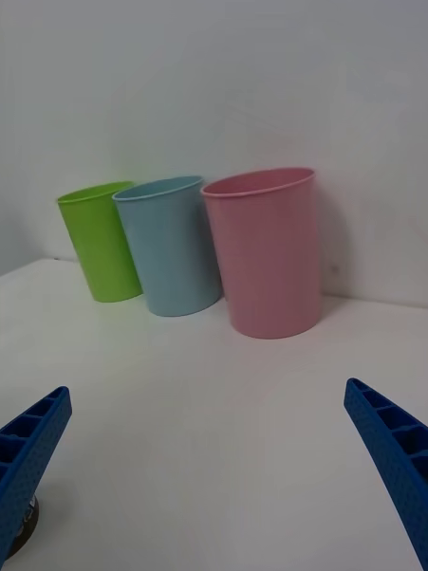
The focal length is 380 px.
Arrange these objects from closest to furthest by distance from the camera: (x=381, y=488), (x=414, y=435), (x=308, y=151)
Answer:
(x=414, y=435), (x=381, y=488), (x=308, y=151)

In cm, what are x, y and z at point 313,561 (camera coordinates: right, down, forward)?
(7.5, 20.9, 27.9)

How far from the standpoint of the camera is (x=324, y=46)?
497 mm

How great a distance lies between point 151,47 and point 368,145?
41.2 centimetres

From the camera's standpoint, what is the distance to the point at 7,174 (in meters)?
1.103

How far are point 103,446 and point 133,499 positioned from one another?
0.087 m

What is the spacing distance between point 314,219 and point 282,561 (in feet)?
1.316

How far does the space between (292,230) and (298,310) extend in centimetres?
12.0

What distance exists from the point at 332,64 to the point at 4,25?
76.8 cm

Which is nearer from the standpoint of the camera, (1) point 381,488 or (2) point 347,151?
(1) point 381,488

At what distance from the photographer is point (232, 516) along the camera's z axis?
32.1 cm

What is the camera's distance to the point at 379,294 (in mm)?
601

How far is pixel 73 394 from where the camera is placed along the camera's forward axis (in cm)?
51.9

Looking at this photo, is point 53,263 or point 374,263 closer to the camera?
point 374,263

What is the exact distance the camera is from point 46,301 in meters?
0.855

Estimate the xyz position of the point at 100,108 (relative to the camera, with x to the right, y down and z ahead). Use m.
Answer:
(-0.239, -0.371, 0.774)

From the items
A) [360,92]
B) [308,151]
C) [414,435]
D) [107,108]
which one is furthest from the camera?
[107,108]

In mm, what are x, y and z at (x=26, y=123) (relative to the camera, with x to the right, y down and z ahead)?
(-481, -415, 939)

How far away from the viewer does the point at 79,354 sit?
61.5cm

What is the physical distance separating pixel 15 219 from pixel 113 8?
0.769 metres

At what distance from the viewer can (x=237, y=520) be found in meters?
0.317

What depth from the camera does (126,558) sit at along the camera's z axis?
30.3cm

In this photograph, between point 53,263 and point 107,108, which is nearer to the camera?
point 107,108
